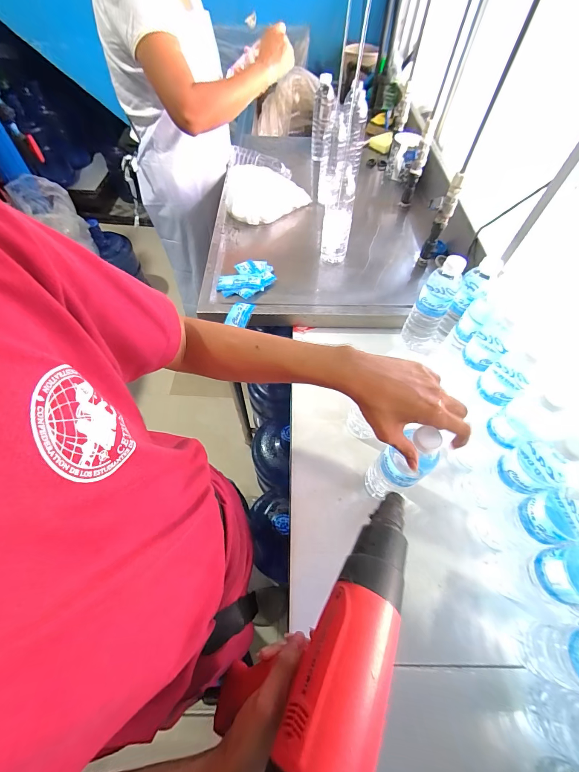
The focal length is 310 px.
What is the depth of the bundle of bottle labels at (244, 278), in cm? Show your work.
Edges: (218, 292), (272, 266)
Physical size ~ 14.0 cm
Size in pixels = sqrt((272 - 218)**2 + (292 - 266)**2) = 60 px
Distance from the camera = focal length * physical size / size in pixels = 310 * 14.0 / 60 = 72.3 cm
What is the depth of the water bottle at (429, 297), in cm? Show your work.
Edges: (456, 255), (410, 350)
Physical size ~ 20.8 cm
Size in pixels = sqrt((456 - 410)**2 + (350 - 255)**2) = 106 px
Distance from the camera = focal length * physical size / size in pixels = 310 * 20.8 / 106 = 60.8 cm
